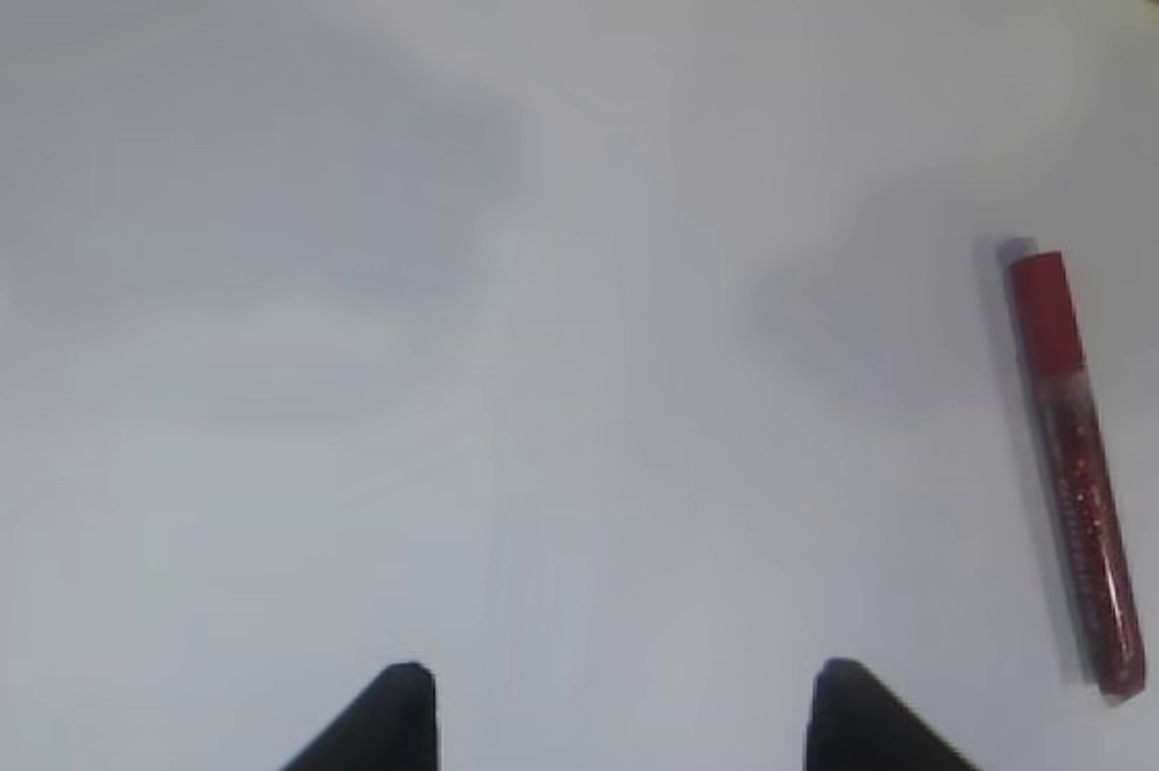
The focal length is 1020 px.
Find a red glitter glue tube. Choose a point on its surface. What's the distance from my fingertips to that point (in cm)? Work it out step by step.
Where the fingertips would meet: at (625, 732), depth ~ 12.0 cm
Red glitter glue tube: at (1050, 332), depth ~ 27.0 cm
Ahead = object depth - fingertip depth = 27.0 - 12.0 = 15.0 cm
Right of the fingertips ~ 11.4 cm
Down from the fingertips ~ -6.6 cm
Straight-line distance = sqrt(ahead**2 + right**2 + down**2) = sqrt(15.0**2 + 11.4**2 + (-6.6)**2) = 20.0 cm
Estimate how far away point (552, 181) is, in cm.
26.0
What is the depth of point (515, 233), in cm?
26.1
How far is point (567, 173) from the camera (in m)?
0.261
